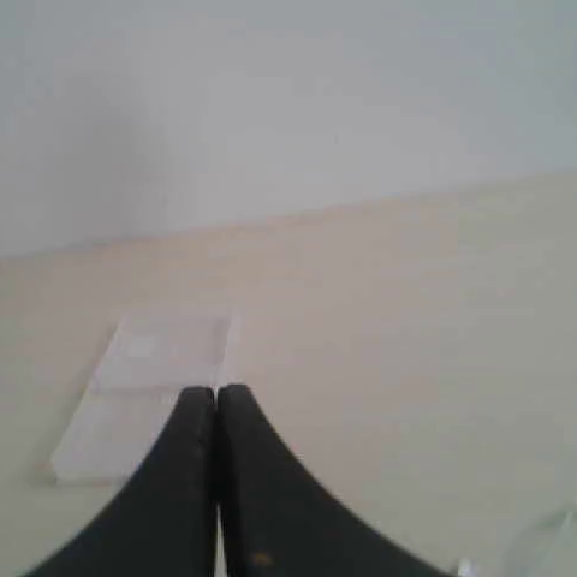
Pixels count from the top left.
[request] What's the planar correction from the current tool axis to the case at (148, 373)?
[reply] left by 4.6 centimeters, then down by 18.0 centimeters
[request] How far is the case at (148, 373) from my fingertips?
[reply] 37.6 centimeters
